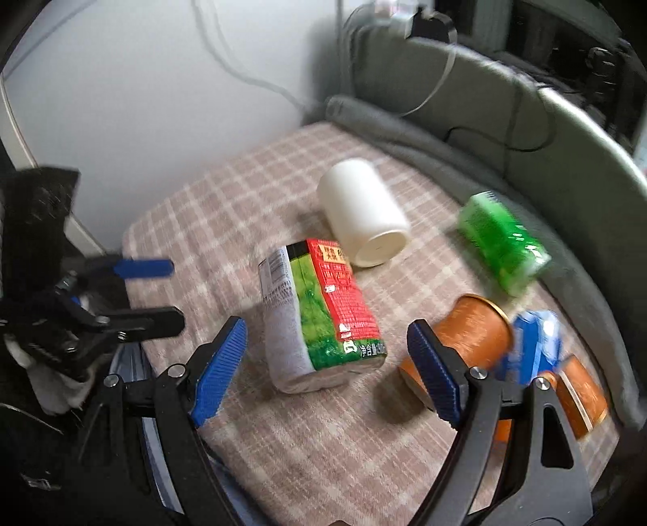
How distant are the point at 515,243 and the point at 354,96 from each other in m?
0.40

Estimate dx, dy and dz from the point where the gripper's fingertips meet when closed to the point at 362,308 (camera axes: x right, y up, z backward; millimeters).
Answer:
(23, 3, -29)

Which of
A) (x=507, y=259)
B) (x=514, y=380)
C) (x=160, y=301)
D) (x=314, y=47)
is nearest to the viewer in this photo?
(x=514, y=380)

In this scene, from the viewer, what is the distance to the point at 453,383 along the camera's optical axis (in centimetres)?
6.5

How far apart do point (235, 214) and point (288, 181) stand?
87 mm

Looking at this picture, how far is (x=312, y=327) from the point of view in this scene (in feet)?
0.45

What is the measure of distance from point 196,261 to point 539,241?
410mm

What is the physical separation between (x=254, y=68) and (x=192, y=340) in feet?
1.40

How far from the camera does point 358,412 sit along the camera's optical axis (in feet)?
0.58

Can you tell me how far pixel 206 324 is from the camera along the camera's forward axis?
0.22 meters

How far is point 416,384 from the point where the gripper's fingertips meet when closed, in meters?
0.09

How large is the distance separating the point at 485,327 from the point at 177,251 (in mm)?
330

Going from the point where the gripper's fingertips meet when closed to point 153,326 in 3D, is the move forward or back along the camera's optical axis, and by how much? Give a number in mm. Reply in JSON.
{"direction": "back", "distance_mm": 27}

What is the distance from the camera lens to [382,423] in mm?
168

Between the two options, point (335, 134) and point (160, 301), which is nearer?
point (160, 301)

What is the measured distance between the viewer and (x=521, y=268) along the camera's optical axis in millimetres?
189

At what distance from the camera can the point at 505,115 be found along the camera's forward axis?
0.681ft

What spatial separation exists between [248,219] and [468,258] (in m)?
0.27

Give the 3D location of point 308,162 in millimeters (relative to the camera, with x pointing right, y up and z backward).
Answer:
(-26, 141, -358)

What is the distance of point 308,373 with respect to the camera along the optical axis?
0.12 meters

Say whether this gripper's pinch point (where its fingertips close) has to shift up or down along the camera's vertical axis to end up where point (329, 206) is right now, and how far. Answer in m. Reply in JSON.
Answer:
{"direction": "up", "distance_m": 0.086}

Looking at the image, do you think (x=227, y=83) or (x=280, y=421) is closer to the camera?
(x=280, y=421)

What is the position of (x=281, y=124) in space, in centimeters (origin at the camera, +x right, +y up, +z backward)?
(-8.9, 26.7, -44.9)

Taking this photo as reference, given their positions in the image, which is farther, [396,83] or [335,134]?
[335,134]

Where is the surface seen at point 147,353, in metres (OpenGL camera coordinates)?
(-0.192, -0.105, -0.204)

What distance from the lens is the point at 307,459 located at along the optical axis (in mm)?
152

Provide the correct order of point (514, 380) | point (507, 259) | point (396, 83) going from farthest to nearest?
point (396, 83) > point (507, 259) > point (514, 380)
